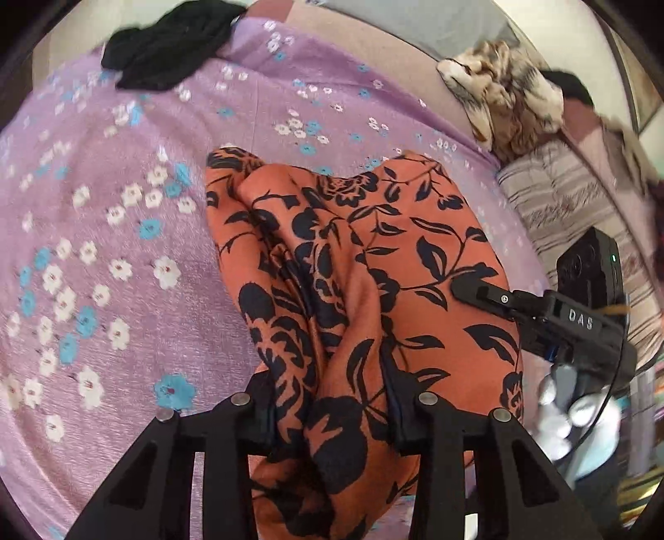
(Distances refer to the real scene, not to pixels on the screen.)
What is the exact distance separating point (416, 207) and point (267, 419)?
21.1 cm

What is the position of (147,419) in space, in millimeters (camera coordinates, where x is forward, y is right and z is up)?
(113, -114, -85)

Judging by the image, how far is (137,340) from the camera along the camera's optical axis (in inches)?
5.26

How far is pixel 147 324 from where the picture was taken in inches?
5.60

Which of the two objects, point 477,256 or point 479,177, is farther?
point 479,177

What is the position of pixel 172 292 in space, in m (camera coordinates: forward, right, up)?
(0.161, -0.114, -0.006)

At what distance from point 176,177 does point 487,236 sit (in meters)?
0.50

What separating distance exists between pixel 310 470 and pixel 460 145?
2.529 ft

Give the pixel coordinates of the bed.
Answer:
(104,208)

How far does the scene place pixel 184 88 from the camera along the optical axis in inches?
10.67

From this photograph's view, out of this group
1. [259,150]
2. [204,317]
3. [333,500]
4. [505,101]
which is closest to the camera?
[333,500]

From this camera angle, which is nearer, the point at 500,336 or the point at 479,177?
the point at 500,336

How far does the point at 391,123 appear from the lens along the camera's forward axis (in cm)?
46.7

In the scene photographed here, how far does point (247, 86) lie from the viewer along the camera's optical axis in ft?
1.07

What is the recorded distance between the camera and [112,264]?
0.14m

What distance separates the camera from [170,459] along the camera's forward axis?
47 millimetres

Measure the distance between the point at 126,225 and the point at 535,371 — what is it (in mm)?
596

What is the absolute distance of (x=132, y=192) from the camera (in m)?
0.18
